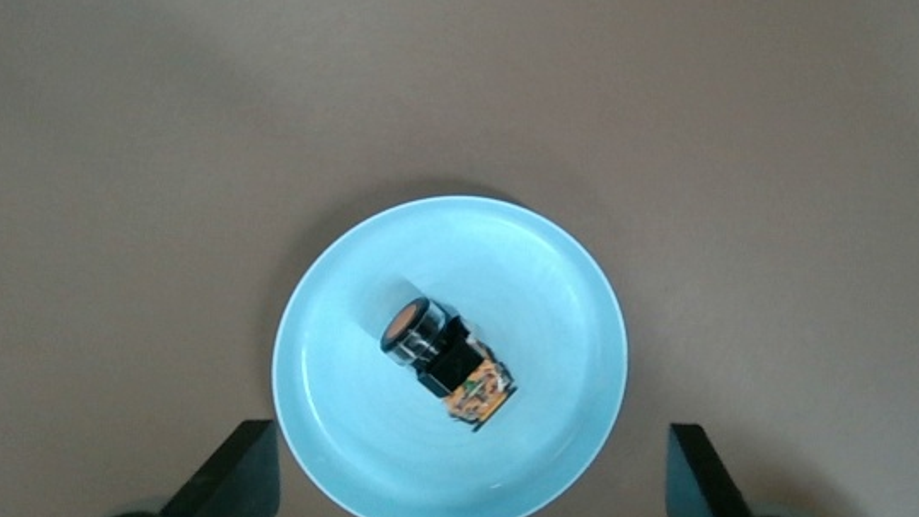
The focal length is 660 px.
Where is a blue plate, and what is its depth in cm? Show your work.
Location: (369, 435)
Endpoints: (290, 446), (609, 286)
Size in the image = √((609 − 290)² + (446 − 286)²) = 357 px
Actual size ≈ 18.6 cm
Distance from the camera = focal length × actual size / size in the image = 660 × 18.6 / 357 = 34.4 cm
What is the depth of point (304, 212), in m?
0.343
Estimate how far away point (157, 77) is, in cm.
32.3
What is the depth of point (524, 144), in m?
0.359
